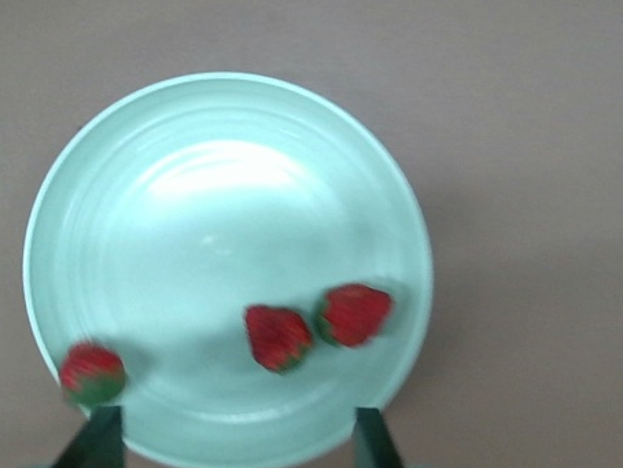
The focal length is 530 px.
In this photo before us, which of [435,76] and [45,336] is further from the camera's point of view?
[435,76]

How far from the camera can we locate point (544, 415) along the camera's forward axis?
30.0 centimetres

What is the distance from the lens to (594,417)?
0.989 ft

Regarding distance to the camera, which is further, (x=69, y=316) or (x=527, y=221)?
(x=527, y=221)

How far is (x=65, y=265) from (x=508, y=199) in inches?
9.10

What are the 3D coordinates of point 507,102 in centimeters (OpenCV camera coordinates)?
(10.0, -6.8, 28.0)

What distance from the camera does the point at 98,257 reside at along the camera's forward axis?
0.870 ft

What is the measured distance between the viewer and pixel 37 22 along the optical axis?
0.26 metres

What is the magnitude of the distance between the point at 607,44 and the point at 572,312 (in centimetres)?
14.0

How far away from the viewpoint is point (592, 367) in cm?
29.8

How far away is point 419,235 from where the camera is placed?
26.2cm

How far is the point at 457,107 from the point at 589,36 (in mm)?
75

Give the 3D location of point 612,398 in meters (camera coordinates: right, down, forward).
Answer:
(0.163, 0.089, 0.301)

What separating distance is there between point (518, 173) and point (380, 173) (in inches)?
3.05

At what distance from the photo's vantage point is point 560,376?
0.30 m

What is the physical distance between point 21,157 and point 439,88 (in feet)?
0.72

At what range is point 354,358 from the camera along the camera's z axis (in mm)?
279

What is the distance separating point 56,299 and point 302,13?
7.53 inches

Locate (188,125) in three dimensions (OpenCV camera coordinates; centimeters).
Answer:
(-6.1, -5.4, 25.8)

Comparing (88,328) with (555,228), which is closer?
(88,328)

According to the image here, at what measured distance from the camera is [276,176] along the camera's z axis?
269 millimetres
